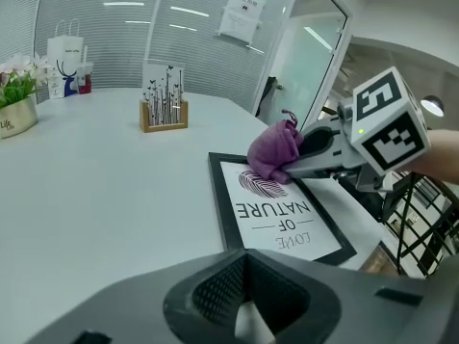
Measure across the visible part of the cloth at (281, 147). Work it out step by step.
Real span ≈ 6.6 cm
Endpoints: (257, 137), (298, 154)
Span in the image = √((298 − 257)² + (154 − 137)²) = 44 px
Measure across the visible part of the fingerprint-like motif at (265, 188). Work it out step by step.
Real span ≈ 7.1 cm
Endpoints: (239, 174), (282, 197)
Span in the image = √((282 − 239)² + (197 − 174)²) = 49 px
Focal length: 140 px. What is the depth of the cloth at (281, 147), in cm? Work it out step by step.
Depth = focal length × real span ÷ span in the image = 140 × 6.6 ÷ 44 = 21.0 cm
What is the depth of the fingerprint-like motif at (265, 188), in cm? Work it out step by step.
Depth = focal length × real span ÷ span in the image = 140 × 7.1 ÷ 49 = 20.3 cm
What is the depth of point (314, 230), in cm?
16.0
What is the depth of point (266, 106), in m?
2.560
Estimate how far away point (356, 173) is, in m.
0.156
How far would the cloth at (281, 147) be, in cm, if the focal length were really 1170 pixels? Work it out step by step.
Depth = focal length × real span ÷ span in the image = 1170 × 6.6 ÷ 44 = 175.5 cm
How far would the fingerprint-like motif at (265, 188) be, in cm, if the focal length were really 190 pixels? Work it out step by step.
Depth = focal length × real span ÷ span in the image = 190 × 7.1 ÷ 49 = 27.5 cm
